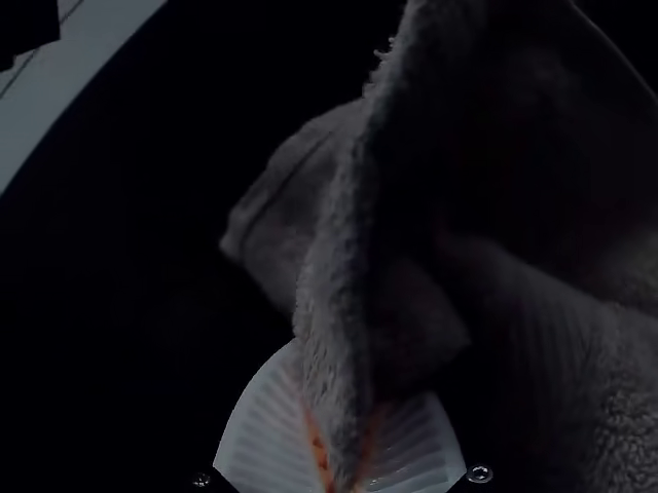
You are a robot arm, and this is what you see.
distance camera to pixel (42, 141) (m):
0.396
